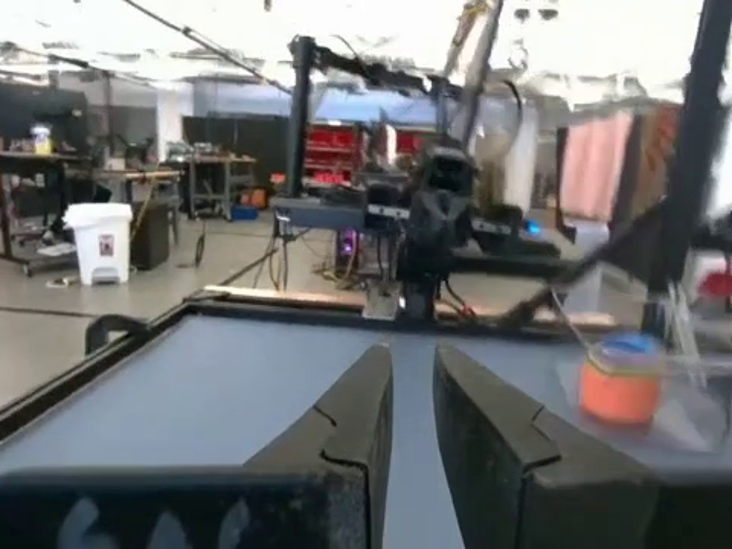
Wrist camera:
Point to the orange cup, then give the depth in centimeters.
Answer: 621,386, 47.5 centimeters
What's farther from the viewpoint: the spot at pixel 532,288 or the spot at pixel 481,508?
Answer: spot at pixel 532,288
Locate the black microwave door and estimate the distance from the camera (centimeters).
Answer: No black microwave door in this image.
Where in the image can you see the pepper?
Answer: Not visible.
